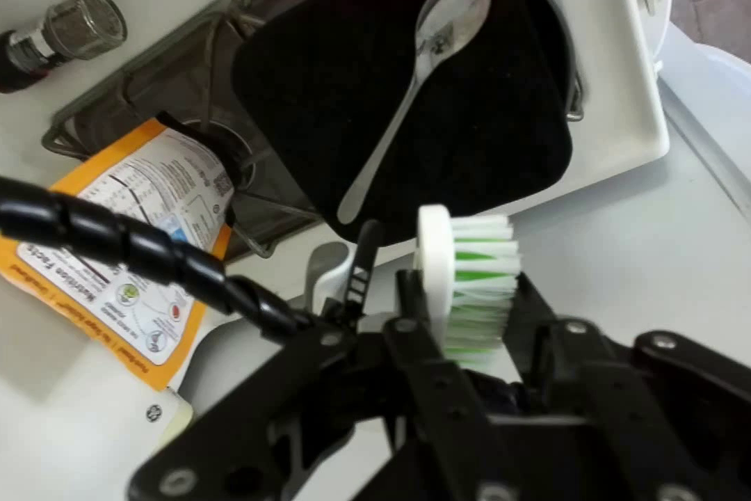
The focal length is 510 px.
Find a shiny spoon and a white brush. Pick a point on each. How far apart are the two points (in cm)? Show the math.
Shiny spoon: pixel (436, 32), depth: about 28.6 cm
White brush: pixel (466, 248), depth: about 15.9 cm
Offset in the image plane: about 12.3 cm
Depth offset = 28.6 - 15.9 = 12.7 cm
Straight-line distance = sqrt(offset in the image plane^2 + depth offset^2) = sqrt(12.3^2 + 12.7^2) = 17.7 cm
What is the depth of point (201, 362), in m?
0.61
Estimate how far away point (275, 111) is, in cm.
31.4
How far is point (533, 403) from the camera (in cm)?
13.2
